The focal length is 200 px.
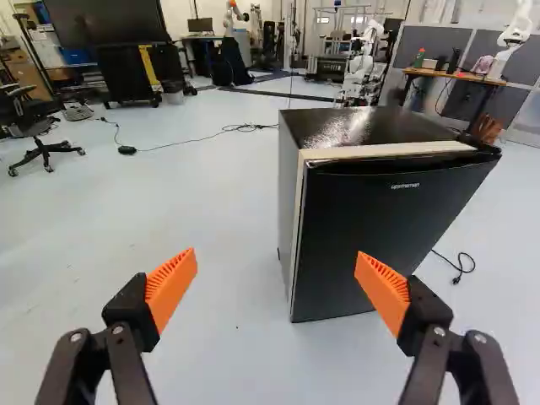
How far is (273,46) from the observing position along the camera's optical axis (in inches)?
246.79

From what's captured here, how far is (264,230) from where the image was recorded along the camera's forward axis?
133.6cm

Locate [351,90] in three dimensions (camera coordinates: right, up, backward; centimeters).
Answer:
(98.6, 161.8, -269.9)

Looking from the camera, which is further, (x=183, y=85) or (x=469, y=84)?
(x=183, y=85)

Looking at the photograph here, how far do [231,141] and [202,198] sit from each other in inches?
46.15

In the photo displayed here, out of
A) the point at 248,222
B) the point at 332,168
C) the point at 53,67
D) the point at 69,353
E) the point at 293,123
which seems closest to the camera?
the point at 69,353

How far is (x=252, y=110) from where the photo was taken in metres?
3.564

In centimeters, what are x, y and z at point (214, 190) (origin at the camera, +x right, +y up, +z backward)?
(-53.2, 17.2, -169.2)

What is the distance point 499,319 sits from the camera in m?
0.927

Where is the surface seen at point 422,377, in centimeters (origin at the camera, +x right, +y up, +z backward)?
(6.1, -7.0, -8.3)

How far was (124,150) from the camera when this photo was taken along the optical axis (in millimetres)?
2204

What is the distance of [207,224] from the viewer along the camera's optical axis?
4.533ft

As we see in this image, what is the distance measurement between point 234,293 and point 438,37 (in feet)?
11.683

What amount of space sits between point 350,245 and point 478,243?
1306 mm

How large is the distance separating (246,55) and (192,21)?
170.2cm

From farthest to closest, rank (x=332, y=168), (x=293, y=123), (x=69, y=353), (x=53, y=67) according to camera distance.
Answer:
(x=53, y=67)
(x=293, y=123)
(x=332, y=168)
(x=69, y=353)

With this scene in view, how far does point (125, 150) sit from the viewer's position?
220.3 cm

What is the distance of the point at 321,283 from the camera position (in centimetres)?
70.7

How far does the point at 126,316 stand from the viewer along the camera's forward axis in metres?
0.104

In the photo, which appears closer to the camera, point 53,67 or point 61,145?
point 61,145

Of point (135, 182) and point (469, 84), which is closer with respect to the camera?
point (135, 182)

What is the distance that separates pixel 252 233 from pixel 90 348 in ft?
4.015

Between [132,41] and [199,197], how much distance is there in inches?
106.95
